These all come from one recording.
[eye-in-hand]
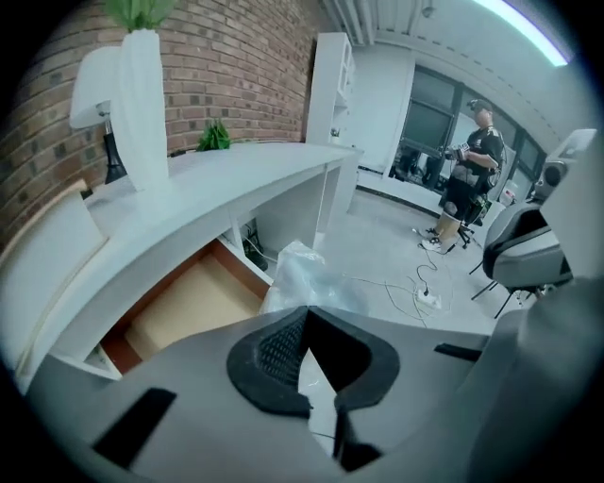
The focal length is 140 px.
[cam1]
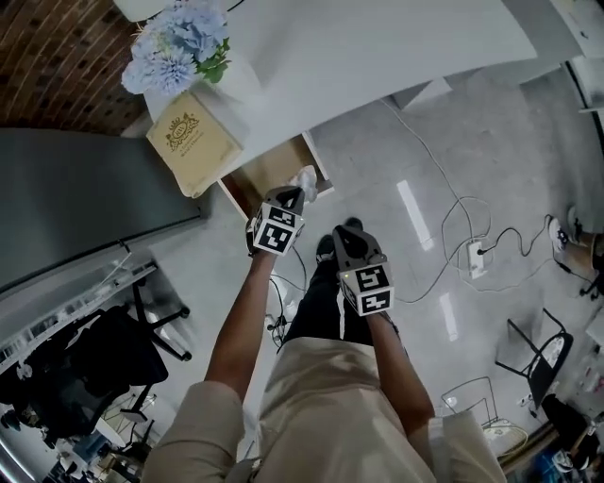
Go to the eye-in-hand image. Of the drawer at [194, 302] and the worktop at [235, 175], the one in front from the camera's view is the worktop.
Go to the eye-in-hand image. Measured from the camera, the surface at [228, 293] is 0.29 m away.
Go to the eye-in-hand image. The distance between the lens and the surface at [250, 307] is 0.30 m.
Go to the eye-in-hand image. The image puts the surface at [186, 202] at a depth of 0.11 m.
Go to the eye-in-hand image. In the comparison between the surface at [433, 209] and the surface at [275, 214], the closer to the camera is the surface at [275, 214].
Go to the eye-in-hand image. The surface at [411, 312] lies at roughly 0.74 m from the camera.
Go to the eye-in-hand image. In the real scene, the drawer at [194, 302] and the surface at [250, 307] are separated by 0.12 m, point to point.
